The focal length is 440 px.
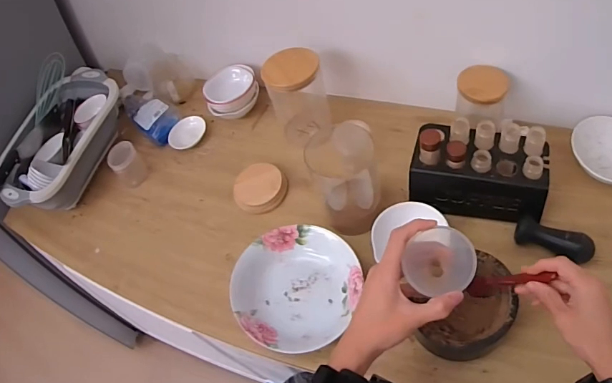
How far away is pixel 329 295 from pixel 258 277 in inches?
4.39

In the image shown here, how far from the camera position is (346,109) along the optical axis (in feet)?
2.663

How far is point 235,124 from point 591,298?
0.729 m

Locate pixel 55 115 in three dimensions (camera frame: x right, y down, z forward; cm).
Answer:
(-65.3, -15.8, 97.8)

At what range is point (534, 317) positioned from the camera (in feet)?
1.698

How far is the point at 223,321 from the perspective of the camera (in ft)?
2.108

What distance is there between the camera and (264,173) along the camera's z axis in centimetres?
77.6

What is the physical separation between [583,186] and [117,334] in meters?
1.570

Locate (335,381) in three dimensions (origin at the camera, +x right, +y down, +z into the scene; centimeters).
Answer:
(1.7, 17.8, 38.8)

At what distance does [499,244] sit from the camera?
2.006 ft

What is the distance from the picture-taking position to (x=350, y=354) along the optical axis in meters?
0.403

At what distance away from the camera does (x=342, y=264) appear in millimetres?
634

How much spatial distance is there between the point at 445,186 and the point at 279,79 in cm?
31.9

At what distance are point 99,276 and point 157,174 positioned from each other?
0.245 meters

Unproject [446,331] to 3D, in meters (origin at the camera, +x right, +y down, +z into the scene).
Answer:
(0.159, 0.173, 0.495)

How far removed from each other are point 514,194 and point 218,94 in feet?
1.924

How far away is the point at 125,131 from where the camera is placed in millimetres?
950

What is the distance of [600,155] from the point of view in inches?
25.06
